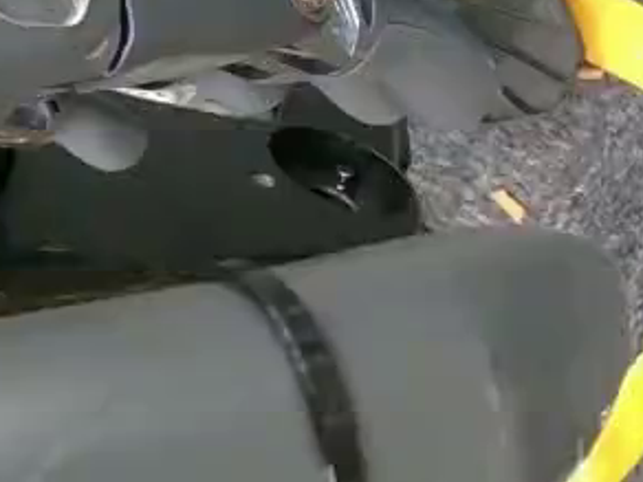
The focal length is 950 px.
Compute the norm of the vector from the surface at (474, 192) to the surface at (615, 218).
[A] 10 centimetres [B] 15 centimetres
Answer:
[A]
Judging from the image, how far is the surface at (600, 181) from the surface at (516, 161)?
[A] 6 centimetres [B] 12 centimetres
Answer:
[A]
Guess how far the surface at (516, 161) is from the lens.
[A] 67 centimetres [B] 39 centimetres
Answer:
[A]
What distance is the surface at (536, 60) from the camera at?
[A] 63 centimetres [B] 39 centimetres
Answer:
[A]
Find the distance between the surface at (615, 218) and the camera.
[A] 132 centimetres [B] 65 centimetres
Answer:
[B]
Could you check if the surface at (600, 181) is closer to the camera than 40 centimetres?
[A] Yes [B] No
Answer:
[B]
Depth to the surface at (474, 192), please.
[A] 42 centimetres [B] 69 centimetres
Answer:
[B]
